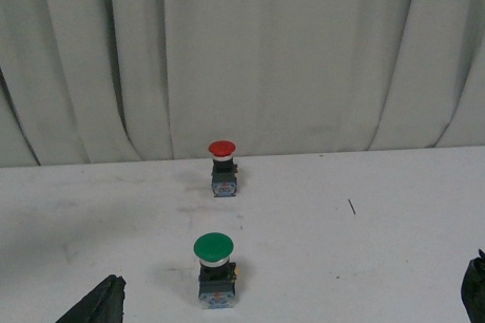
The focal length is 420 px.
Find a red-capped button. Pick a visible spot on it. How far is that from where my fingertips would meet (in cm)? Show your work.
Where the fingertips would meet: at (277, 276), depth ~ 10.0 cm
Red-capped button: at (220, 148), depth ~ 58.3 cm
Ahead = object depth - fingertip depth = 58.3 - 10.0 = 48.3 cm
Right of the fingertips ~ -4.1 cm
Down from the fingertips ~ -7.0 cm
Total distance = sqrt(ahead**2 + right**2 + down**2) = sqrt(48.3**2 + (-4.1)**2 + (-7.0)**2) = 49.0 cm
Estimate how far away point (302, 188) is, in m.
0.62
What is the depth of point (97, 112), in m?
0.64
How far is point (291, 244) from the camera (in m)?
0.52
